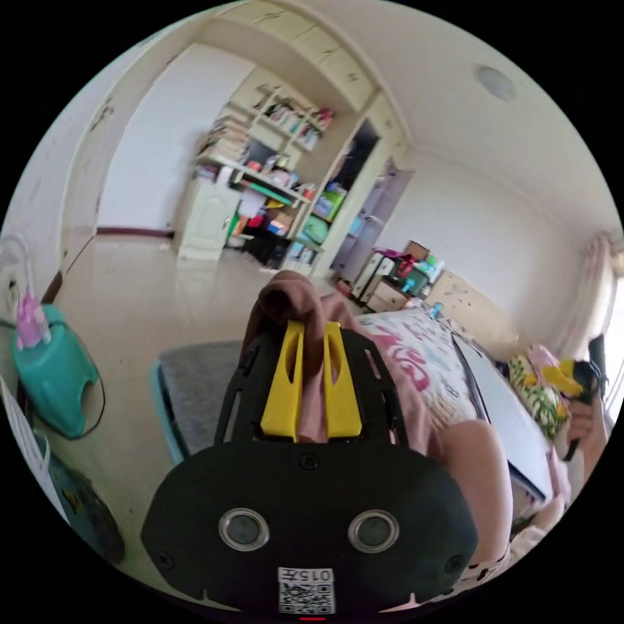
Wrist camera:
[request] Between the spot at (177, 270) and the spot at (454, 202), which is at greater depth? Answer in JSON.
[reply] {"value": "spot at (454, 202)"}
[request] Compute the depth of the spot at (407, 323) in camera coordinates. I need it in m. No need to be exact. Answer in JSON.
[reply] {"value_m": 0.9}
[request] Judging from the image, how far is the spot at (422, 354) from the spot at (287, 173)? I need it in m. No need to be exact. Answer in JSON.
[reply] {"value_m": 2.2}
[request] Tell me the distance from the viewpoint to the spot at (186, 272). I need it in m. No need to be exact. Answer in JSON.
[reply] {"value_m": 1.4}
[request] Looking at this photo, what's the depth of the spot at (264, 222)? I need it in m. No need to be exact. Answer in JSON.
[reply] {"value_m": 2.2}
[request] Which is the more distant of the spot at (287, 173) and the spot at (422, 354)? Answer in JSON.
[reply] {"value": "spot at (287, 173)"}
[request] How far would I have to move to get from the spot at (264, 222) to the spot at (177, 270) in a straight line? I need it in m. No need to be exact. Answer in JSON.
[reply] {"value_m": 1.3}
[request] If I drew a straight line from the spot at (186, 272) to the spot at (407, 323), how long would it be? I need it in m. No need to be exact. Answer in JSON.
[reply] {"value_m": 1.8}
